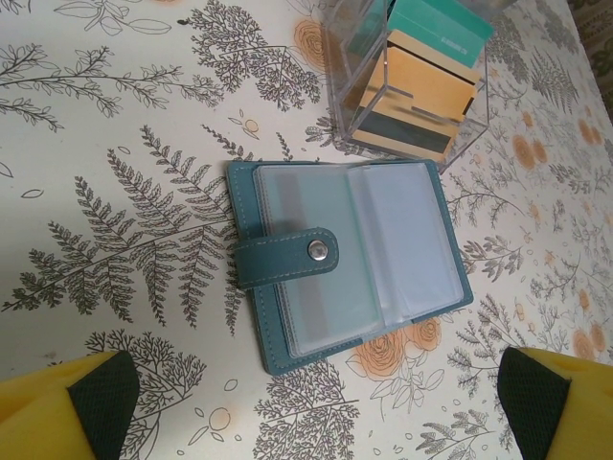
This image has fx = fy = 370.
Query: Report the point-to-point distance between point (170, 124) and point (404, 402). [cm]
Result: 19.5 cm
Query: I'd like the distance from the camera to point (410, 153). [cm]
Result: 26.0 cm
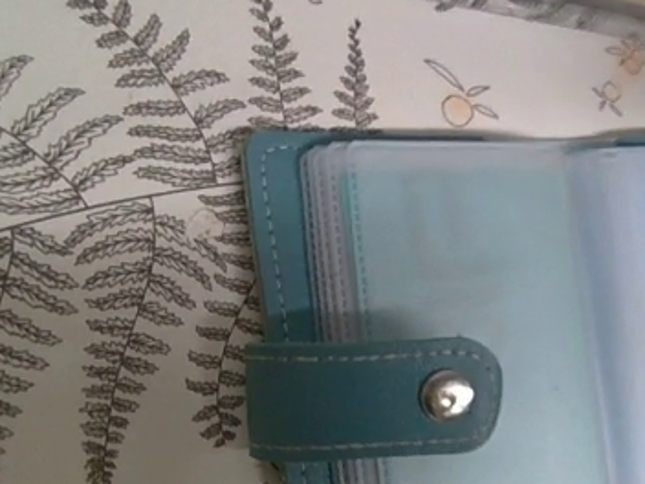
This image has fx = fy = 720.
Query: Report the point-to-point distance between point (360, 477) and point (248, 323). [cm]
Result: 3.7 cm
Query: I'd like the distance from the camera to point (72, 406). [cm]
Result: 12.8 cm
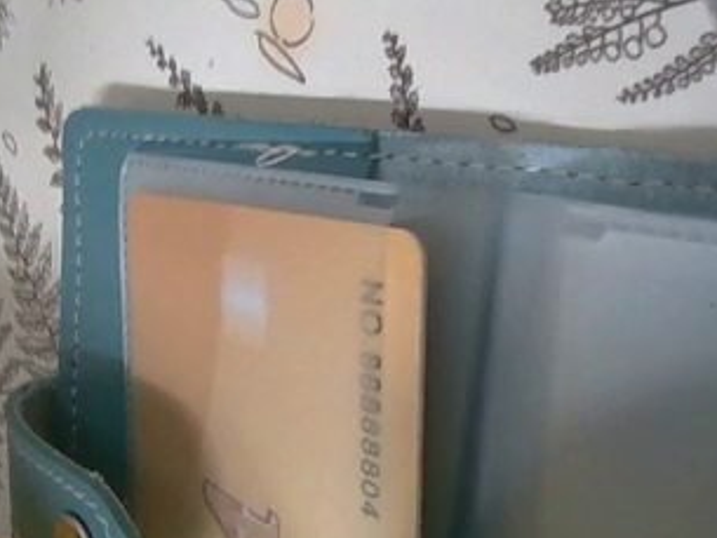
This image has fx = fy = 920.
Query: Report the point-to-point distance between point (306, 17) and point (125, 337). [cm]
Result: 5.0 cm
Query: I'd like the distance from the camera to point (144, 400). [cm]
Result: 12.5 cm
